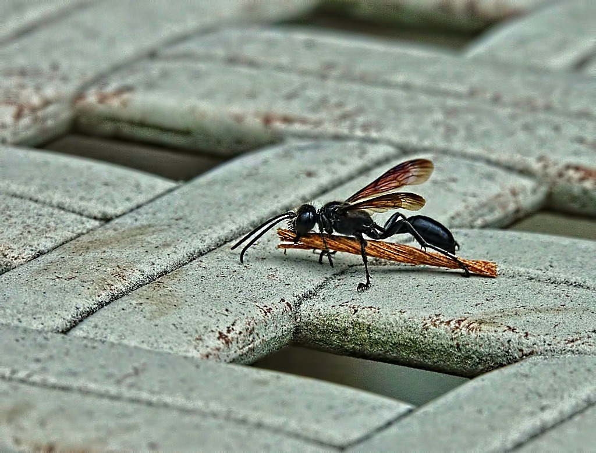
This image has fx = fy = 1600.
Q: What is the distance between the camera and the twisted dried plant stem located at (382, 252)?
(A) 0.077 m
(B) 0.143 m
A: B
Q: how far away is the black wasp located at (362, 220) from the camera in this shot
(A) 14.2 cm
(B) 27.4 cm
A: A
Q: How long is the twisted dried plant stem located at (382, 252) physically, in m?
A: 0.020 m
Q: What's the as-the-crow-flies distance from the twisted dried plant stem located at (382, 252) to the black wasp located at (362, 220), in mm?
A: 4 mm
